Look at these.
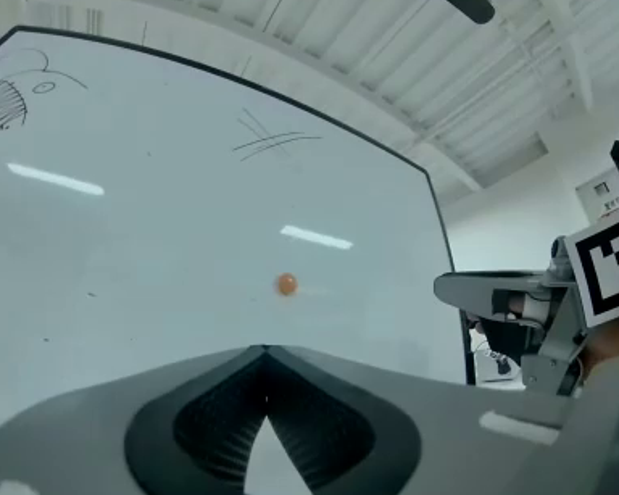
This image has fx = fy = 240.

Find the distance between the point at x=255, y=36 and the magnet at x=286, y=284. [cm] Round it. Measured point to point, the point at x=255, y=36 and the magnet at x=286, y=284 are 164 centimeters apart.
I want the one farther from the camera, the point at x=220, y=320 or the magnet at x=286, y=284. Comparing how far the point at x=220, y=320 and the magnet at x=286, y=284 are from the camera, the farther is the magnet at x=286, y=284.
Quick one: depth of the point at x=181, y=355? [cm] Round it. In this image, the depth of the point at x=181, y=355 is roughly 24 centimeters.
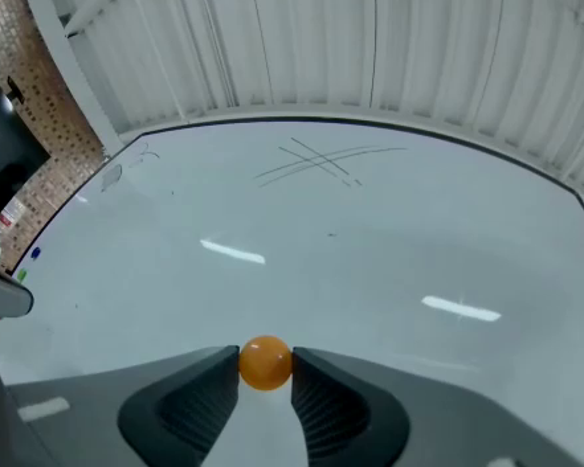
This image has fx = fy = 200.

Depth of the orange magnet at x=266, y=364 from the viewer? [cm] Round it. Seen from the camera, the orange magnet at x=266, y=364 lies at a depth of 9 centimeters.
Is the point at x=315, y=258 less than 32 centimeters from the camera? Yes.
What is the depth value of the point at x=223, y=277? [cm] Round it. The estimated depth of the point at x=223, y=277 from the camera is 17 centimeters.
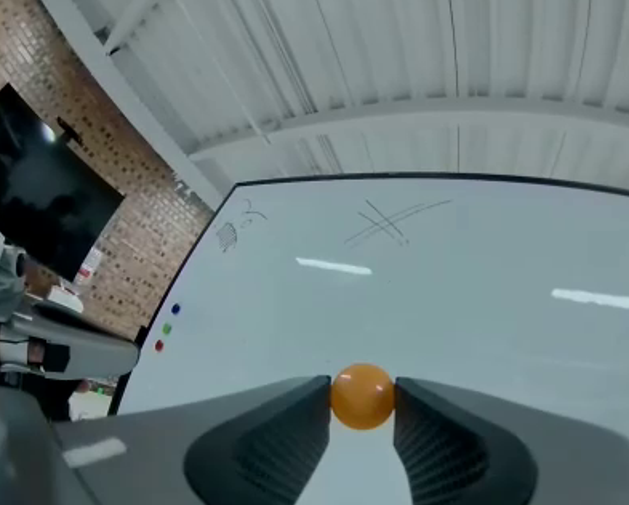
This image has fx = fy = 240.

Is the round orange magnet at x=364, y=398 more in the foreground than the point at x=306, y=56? Yes.
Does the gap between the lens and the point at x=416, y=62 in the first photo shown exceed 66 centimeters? Yes.
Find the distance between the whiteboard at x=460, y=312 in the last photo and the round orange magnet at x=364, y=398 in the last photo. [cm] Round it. The distance from the whiteboard at x=460, y=312 in the last photo to the round orange magnet at x=364, y=398 in the last photo is 31 centimeters.
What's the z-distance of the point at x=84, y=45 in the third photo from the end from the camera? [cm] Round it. The distance between the camera and the point at x=84, y=45 in the third photo from the end comes out to 25 centimeters.
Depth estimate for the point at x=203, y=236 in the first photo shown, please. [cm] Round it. From the lens, the point at x=203, y=236 in the first photo shown is about 30 centimeters away.
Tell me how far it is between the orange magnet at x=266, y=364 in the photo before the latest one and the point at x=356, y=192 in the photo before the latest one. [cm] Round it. The 3D distance between the orange magnet at x=266, y=364 in the photo before the latest one and the point at x=356, y=192 in the photo before the latest one comes to 20 centimeters.
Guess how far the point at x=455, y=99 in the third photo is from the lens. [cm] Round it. Measured from the camera, the point at x=455, y=99 in the third photo is 127 centimeters away.
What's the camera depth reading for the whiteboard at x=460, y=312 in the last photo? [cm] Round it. Looking through the camera, the whiteboard at x=460, y=312 in the last photo is about 33 centimeters away.
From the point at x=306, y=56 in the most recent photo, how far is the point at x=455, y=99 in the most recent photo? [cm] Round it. The point at x=455, y=99 in the most recent photo lies at a distance from the point at x=306, y=56 in the most recent photo of about 108 centimeters.
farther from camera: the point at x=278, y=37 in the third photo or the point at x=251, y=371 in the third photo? Of the point at x=278, y=37 in the third photo and the point at x=251, y=371 in the third photo, the more distant from the viewpoint is the point at x=278, y=37 in the third photo.
